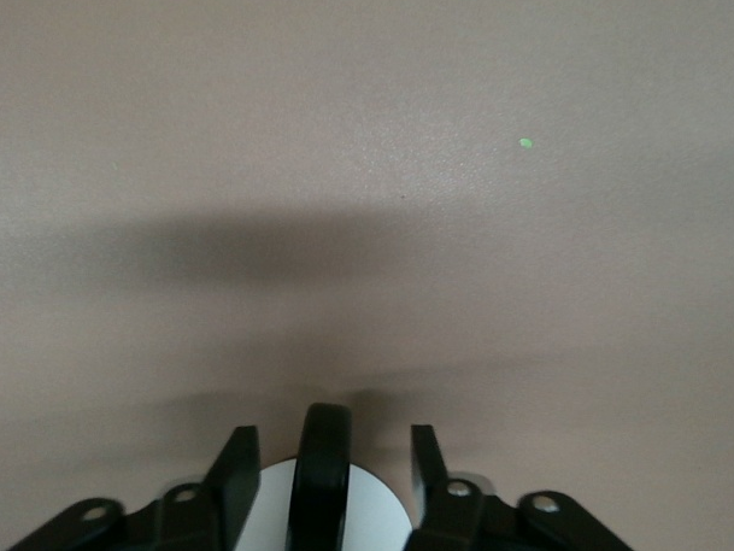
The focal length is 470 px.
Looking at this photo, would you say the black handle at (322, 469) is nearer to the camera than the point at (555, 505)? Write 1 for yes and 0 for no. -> 0
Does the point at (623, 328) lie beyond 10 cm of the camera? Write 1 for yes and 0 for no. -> 1
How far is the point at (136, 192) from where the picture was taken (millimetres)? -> 183 mm
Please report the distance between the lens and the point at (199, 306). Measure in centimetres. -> 19.0 cm
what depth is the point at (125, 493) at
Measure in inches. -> 7.9 in
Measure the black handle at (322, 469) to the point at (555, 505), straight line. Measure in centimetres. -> 7.2 cm
